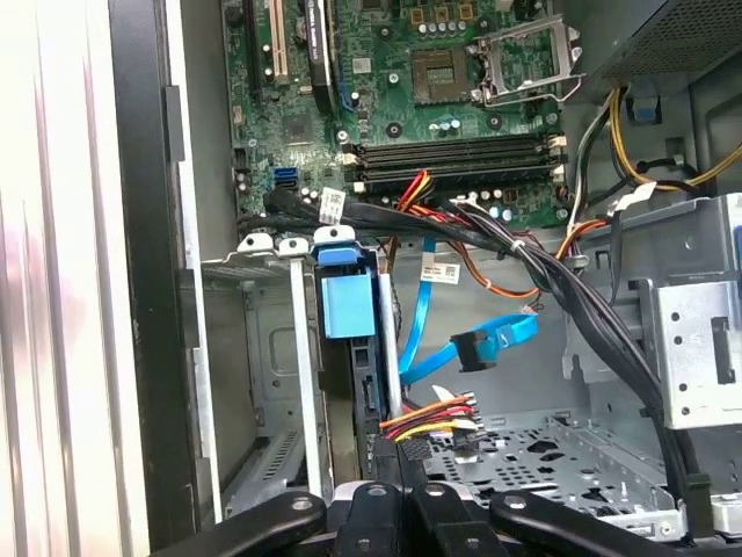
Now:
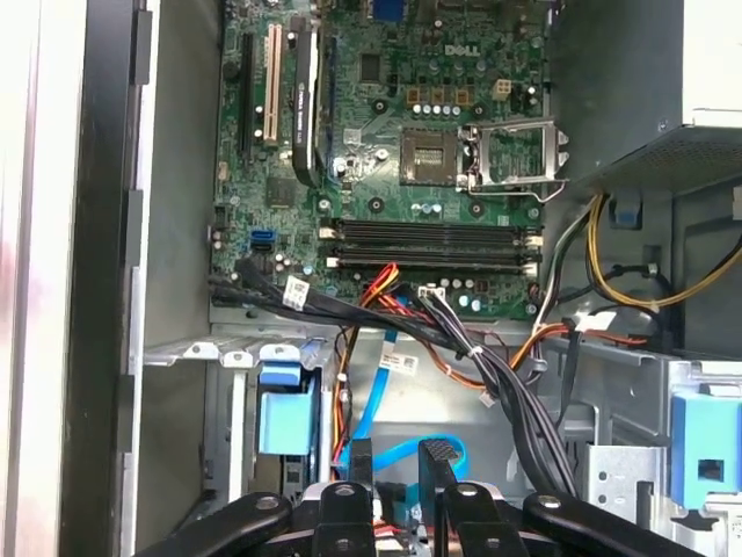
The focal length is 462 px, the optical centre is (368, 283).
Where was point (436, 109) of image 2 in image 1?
[442, 27]
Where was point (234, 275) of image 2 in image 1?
[263, 214]
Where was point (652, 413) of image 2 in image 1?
[714, 256]
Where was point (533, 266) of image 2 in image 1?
[560, 167]
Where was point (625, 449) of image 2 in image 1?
[694, 288]
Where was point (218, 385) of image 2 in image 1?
[259, 331]
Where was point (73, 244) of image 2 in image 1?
[117, 142]
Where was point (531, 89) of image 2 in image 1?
out of view
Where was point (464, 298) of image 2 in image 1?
[494, 210]
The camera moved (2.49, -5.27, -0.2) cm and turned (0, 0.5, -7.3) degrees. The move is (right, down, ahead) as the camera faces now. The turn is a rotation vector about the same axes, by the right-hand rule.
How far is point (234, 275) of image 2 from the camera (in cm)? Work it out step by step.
In image 1: (263, 214)
Lens distortion: small
Corrected for the turn = (263, 214) rotated by (0, -0.5, 7.3) degrees = (268, 201)
Shift in y = 201 − 275 = -74 px
Pixels from centre = 201 − 283 = -82 px
Depth = (focal length × move down − pixels from centre × move ahead) ÷ shift = (462 × (-5.27) − (-82) × (-0.2)) ÷ (-74) = (-2434.74 − 16.4) ÷ (-74) = -2451.14 ÷ (-74) = 33.1 cm
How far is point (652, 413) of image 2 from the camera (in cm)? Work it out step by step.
In image 1: (714, 256)
Lens distortion: small
Corrected for the turn = (714, 256) rotated by (0, -0.5, 7.3) degrees = (708, 300)
Shift in y = 300 − 413 = -113 px
Pixels from centre = 300 − 283 = 17 px
Depth = (focal length × move down − pixels from centre × move ahead) ÷ shift = (462 × (-5.27) − 17 × (-0.2)) ÷ (-113) = (-2434.74 − (-3.4)) ÷ (-113) = -2431.34 ÷ (-113) = 21.5 cm
